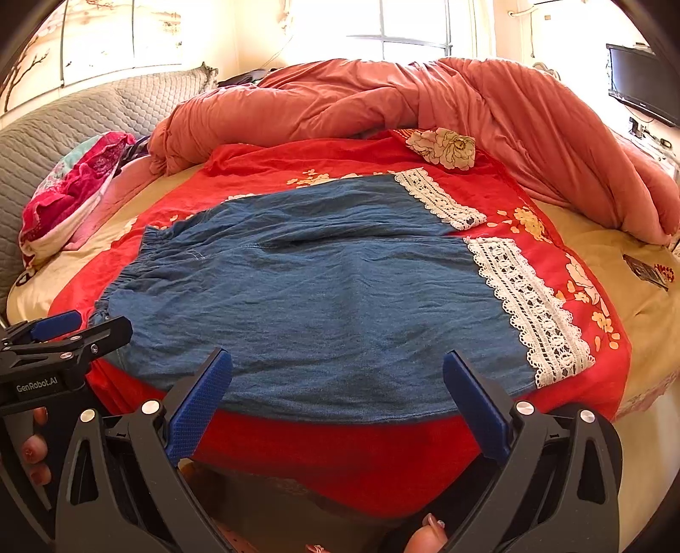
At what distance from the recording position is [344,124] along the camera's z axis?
1.883 feet

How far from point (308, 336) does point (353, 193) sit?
0.265m

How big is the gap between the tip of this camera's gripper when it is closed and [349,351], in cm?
5.3

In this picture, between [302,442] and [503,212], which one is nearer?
[302,442]

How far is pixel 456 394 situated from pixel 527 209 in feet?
1.355

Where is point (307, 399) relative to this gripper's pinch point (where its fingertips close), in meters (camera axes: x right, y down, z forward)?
(-0.022, 0.043, 0.031)

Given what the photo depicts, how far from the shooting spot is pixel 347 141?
583 millimetres

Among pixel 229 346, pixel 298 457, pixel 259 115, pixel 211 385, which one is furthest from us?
pixel 259 115

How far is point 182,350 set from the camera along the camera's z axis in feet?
0.624

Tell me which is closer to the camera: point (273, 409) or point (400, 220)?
point (273, 409)

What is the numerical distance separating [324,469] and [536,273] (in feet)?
0.923

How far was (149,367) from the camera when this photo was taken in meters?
0.174

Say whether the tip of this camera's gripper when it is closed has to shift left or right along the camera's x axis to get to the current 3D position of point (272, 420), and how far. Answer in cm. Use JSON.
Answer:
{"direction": "left", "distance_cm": 4.6}

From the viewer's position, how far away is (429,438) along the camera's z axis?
144 mm

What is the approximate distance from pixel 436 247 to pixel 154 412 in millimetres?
284

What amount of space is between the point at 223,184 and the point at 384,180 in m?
0.363

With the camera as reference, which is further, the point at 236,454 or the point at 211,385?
the point at 236,454

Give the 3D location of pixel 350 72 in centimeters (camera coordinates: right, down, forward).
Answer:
(3.9, -61.8, 59.9)

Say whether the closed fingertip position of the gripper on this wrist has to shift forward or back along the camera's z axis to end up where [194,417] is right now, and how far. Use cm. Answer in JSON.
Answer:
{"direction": "back", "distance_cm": 5.9}

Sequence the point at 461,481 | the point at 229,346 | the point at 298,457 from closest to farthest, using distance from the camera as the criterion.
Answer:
the point at 461,481, the point at 298,457, the point at 229,346

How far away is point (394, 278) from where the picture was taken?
0.793 feet

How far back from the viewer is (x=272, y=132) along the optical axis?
2.005 ft

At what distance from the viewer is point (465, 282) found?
23.3 cm

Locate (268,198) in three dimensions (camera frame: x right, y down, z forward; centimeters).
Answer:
(-11.5, -13.5, 40.9)

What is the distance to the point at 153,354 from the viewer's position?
7.15 inches

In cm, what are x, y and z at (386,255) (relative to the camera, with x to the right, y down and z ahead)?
(5.0, -2.5, 26.7)

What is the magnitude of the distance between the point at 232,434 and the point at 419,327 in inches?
6.62
